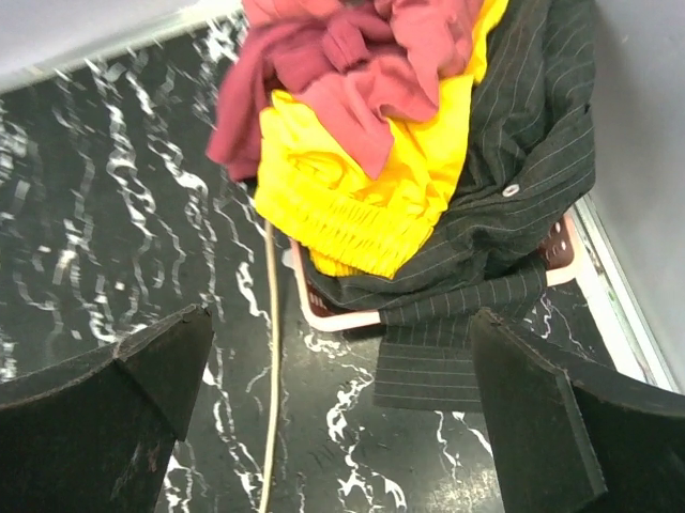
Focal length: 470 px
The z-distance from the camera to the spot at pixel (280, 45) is 34 centimetres.
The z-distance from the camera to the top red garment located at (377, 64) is 30 centimetres.
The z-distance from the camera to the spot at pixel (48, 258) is 47 centimetres.
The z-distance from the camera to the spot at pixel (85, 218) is 47 centimetres.
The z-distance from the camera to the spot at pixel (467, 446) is 39 centimetres.
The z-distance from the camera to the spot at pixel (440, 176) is 31 centimetres.
